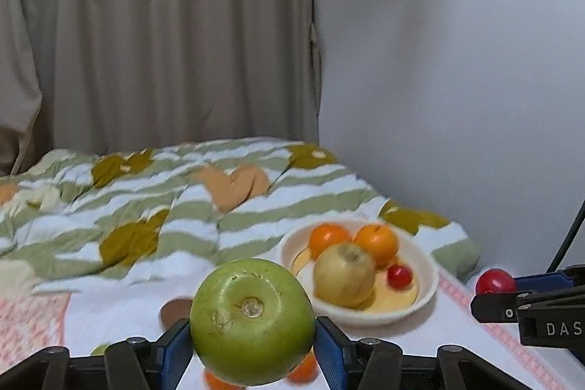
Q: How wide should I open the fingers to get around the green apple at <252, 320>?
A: Around 0.046 m across.
